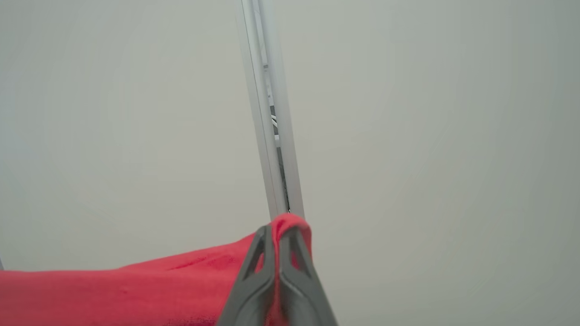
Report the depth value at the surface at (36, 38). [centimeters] 68.9cm
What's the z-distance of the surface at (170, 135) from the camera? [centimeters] 68.8cm
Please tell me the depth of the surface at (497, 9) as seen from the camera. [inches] 19.3in
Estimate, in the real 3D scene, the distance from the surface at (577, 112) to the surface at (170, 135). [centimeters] 74.1cm
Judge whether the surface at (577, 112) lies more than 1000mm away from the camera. No
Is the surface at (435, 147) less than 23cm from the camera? No
